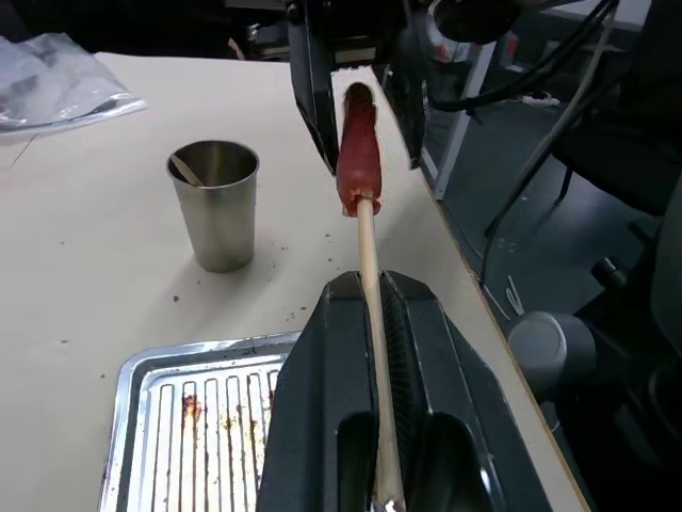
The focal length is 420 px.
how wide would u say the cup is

52 mm.

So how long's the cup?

92 mm.

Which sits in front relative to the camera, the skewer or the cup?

The skewer.

